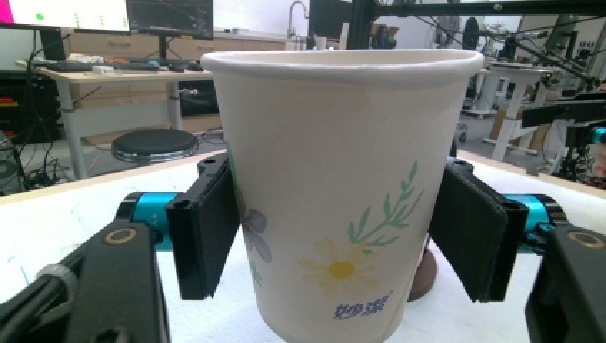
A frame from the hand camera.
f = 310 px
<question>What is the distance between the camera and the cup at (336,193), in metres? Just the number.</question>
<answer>0.07</answer>
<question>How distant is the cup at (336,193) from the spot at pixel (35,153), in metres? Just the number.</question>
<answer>2.27</answer>
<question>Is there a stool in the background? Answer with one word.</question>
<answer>Yes</answer>
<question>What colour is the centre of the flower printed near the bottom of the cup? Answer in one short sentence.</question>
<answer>The centre of the flower is yellow.</answer>
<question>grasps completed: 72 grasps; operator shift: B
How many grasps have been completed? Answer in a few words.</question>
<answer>72 grasps</answer>
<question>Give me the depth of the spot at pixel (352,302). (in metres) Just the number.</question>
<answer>0.09</answer>
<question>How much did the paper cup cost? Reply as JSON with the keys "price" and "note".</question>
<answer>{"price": null, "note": "The photo doesn't show what the cup cost, so I can't tell."}</answer>
